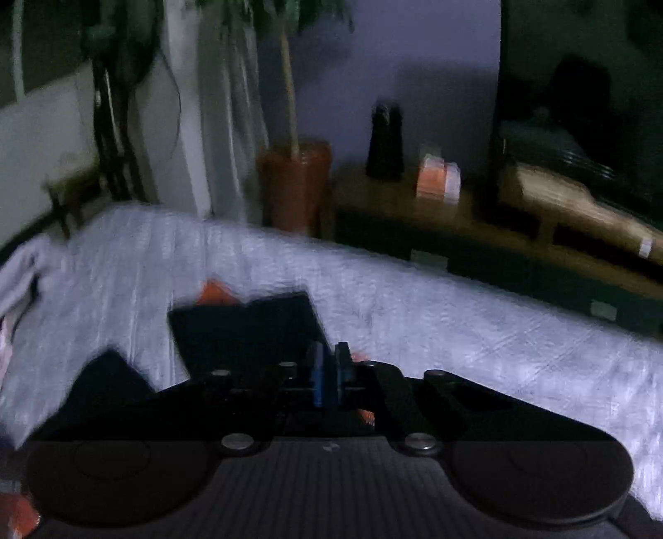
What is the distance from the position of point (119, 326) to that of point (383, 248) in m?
0.67

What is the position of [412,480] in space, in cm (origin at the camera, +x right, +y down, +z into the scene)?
(1.4, 3.4, 4.5)

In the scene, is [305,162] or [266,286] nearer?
[266,286]

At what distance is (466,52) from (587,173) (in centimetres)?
50.7

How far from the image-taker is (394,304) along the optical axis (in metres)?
0.35

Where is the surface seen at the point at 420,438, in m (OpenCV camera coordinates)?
(0.018, 0.031, 0.056)

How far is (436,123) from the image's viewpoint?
2.824 feet

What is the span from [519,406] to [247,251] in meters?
0.43

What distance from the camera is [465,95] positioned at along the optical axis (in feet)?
2.53

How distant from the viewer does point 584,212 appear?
55.6 centimetres

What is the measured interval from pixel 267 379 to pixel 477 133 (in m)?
1.01

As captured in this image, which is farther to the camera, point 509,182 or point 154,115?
point 154,115

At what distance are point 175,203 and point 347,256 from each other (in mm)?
831

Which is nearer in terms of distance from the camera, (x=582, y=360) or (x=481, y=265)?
(x=582, y=360)

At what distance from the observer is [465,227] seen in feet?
2.35

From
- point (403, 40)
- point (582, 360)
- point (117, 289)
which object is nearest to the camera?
point (582, 360)

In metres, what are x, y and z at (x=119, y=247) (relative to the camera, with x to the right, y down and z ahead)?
(-0.412, -0.073, 0.493)

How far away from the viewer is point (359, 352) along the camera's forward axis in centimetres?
29.9

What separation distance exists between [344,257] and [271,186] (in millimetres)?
479

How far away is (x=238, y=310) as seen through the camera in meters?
0.33

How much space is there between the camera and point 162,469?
0.144 feet

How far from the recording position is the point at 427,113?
855 millimetres

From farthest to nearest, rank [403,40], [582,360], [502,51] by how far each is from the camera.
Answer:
[403,40]
[502,51]
[582,360]
